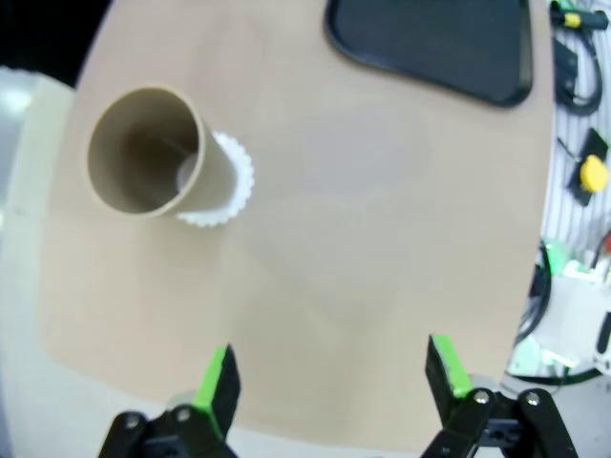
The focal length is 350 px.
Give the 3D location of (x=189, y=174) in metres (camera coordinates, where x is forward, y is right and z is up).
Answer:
(0.351, -0.122, 0.064)

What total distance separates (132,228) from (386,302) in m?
0.288

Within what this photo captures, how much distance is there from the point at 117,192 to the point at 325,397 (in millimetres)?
299

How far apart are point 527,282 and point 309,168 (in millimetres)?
289

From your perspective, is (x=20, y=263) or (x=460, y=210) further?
(x=20, y=263)

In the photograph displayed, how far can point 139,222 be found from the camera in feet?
1.162

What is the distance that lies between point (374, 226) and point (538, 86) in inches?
11.44

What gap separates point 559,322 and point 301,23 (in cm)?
55.1

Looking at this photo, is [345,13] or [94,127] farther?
[345,13]

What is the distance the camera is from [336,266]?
35.6 cm

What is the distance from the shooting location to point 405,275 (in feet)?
1.168

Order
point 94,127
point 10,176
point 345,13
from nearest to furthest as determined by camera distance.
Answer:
point 94,127, point 345,13, point 10,176

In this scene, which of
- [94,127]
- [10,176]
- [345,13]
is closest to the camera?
[94,127]

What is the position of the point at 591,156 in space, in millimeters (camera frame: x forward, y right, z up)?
(462, 516, 142)

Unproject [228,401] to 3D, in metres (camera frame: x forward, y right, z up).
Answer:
(0.111, -0.027, -0.058)

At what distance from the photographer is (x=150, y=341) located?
0.359 m

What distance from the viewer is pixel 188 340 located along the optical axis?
359 millimetres

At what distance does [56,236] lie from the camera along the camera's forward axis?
0.356 meters

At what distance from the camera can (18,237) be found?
1204 millimetres

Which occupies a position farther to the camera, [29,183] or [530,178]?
[29,183]

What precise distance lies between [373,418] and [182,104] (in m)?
0.373

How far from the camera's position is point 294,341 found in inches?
14.14

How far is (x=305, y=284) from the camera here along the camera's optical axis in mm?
357
